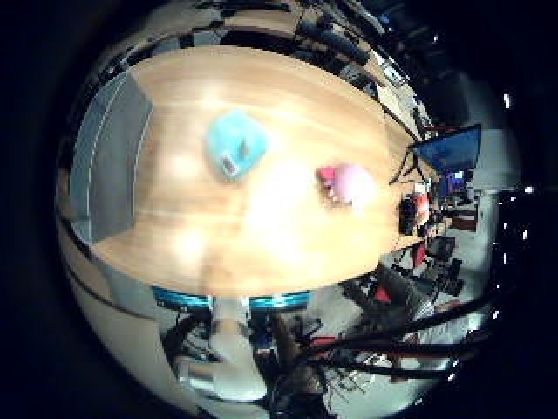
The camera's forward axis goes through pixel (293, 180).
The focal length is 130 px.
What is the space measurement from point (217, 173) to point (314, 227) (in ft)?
0.898

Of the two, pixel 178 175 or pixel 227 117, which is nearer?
pixel 227 117

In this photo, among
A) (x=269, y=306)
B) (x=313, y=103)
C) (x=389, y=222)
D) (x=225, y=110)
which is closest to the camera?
(x=225, y=110)

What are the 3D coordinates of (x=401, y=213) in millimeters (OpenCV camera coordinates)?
(586, 106, 557)

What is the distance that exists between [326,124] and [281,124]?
14.2 centimetres

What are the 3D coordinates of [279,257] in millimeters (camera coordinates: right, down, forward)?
(-27, 160, 310)

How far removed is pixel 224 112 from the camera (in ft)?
0.866

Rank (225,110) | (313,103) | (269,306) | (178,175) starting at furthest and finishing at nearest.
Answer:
(269,306), (313,103), (225,110), (178,175)

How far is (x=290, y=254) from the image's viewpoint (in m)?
0.319

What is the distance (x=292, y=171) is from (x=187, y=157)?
0.816 feet

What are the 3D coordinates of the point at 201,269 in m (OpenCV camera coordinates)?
(-0.213, 0.181, 0.246)

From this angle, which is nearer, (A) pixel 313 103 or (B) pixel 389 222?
(A) pixel 313 103

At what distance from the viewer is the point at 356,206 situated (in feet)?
0.951

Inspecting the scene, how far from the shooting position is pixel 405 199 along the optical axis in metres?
0.545

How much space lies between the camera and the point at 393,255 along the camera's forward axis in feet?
5.486

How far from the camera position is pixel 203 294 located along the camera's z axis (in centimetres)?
24.2

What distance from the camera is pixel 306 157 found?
333 mm

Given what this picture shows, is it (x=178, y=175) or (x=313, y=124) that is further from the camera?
(x=313, y=124)

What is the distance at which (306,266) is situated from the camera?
33.4 centimetres

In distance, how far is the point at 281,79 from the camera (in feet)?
1.017

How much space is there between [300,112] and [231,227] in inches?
13.59

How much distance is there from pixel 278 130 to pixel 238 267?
35.0cm

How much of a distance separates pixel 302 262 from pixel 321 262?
0.207ft
